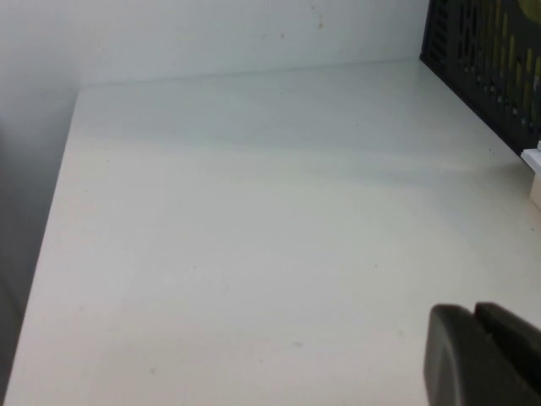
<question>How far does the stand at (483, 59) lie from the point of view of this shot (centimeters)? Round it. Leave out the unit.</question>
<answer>50</answer>
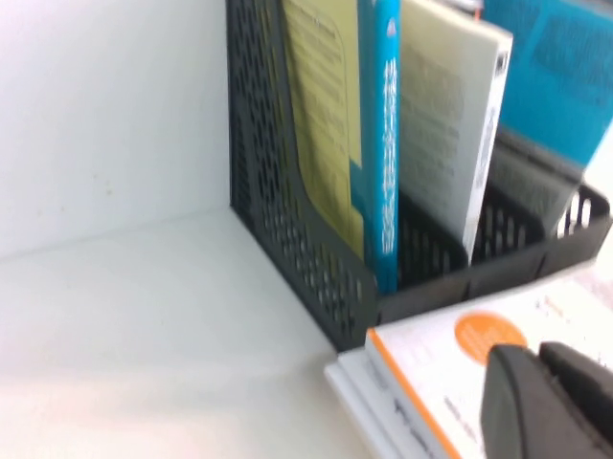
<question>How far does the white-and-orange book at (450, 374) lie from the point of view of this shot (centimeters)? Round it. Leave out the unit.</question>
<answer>38</answer>
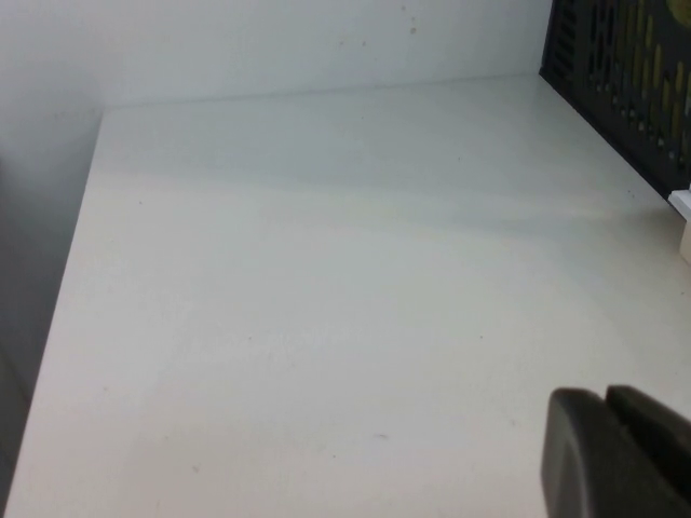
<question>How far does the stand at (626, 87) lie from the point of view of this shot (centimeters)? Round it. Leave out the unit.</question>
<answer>49</answer>
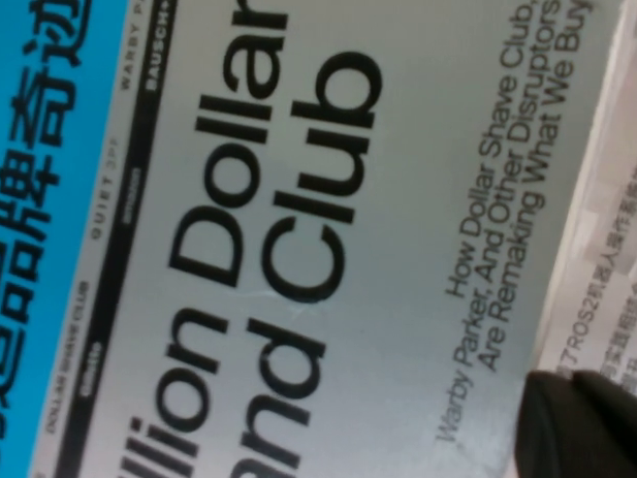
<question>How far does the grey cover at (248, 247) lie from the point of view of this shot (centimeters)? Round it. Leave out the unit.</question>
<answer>13</answer>
